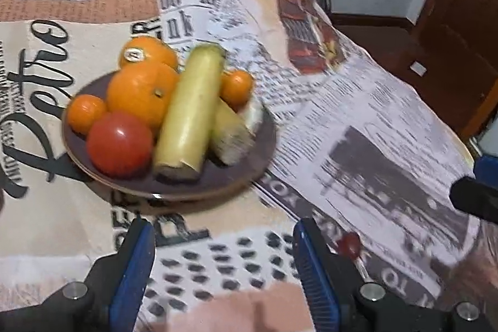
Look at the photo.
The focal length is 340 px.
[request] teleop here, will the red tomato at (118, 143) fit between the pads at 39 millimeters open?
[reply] nope
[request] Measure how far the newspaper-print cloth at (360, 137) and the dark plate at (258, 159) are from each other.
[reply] approximately 132 millimeters
